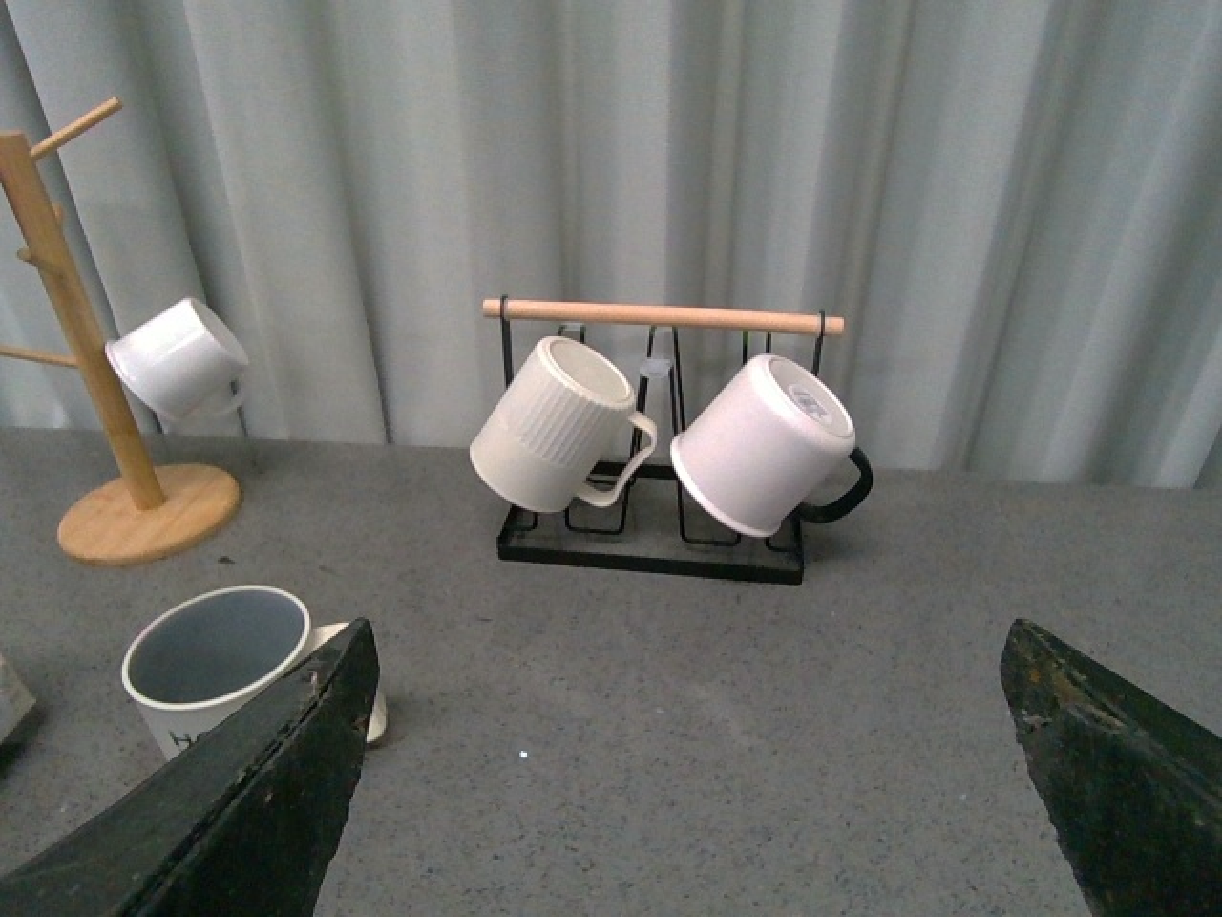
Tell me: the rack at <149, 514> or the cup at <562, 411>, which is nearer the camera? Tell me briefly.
The cup, by the look of it.
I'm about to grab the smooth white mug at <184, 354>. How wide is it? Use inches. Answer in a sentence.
I'd estimate 3.1 in.
